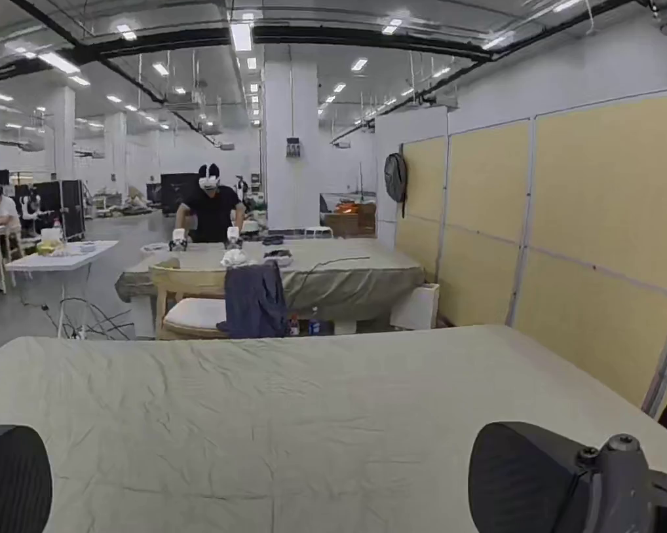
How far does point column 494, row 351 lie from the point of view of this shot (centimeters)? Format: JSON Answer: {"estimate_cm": 122.6}
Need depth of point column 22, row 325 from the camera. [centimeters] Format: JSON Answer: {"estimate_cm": 227.9}
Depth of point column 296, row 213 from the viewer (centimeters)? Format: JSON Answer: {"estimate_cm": 698.0}
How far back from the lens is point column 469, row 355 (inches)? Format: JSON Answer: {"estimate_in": 47.3}
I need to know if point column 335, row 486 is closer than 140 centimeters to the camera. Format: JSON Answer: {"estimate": true}
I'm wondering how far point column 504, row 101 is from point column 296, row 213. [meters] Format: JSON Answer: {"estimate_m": 5.215}
